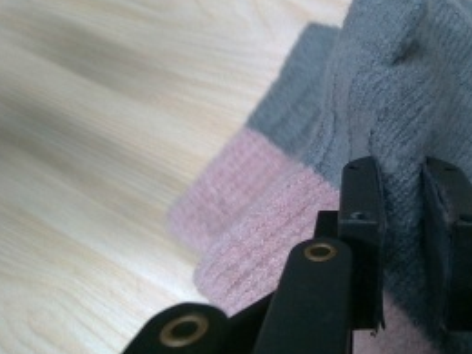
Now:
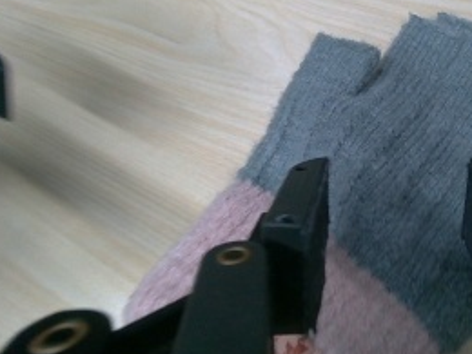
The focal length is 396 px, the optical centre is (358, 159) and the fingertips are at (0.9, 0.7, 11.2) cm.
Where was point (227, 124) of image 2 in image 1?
[211, 83]
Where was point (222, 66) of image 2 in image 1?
[202, 31]
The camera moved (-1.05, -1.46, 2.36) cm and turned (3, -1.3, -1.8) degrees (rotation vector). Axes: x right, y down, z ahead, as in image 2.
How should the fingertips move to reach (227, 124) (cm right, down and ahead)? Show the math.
Match in image 1: (211, 83)
Lens distortion: small
Without the rotation = (211, 83) rotated by (-3, 1.3, 1.8) degrees = (224, 100)
Disparity in y = 100 − 124 = -24 px
Pixels from centre = 100 − 159 = -59 px
Depth = (focal length × move down − pixels from centre × move ahead) ÷ disparity = (396 × (-1.46) − (-59) × 2.36) ÷ (-24) = (-578.16 − (-139.24)) ÷ (-24) = -438.92 ÷ (-24) = 18.3 cm
Right of the camera = (x − centre x) × depth ÷ focal length = (227 − 358) × 18.3 ÷ 396 = -6.1 cm
Down from the camera = (y − centre y) × depth ÷ focal length = (124 − 159) × 18.3 ÷ 396 = -1.6 cm
Offset = (right, down, depth) − fingertips = (-6.1, -1.6, 18.3) − (0.9, 0.7, 11.2) = (-7.0, -2.3, 7.1) cm
Between the fingers? no
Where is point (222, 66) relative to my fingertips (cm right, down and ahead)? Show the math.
Match in image 1: (202, 31)
Lens distortion: small
Without the rotation = (202, 31) rotated by (-3, 1.3, 1.8) degrees = (218, 50)
Disparity in y = 50 − 66 = -16 px
Pixels from centre = 50 − 159 = -109 px
Depth = (focal length × move down − pixels from centre × move ahead) ÷ disparity = (396 × (-1.46) − (-109) × 2.36) ÷ (-16) = (-578.16 − (-257.24)) ÷ (-16) = -320.92 ÷ (-16) = 20.1 cm
Right of the camera = (x − centre x) × depth ÷ focal length = (222 − 358) × 20.1 ÷ 396 = -6.9 cm
Down from the camera = (y − centre y) × depth ÷ focal length = (66 − 159) × 20.1 ÷ 396 = -4.7 cm
Offset = (right, down, depth) − fingertips = (-6.9, -4.7, 20.1) − (0.9, 0.7, 11.2) = (-7.8, -5.4, 8.9) cm
Between the fingers? no
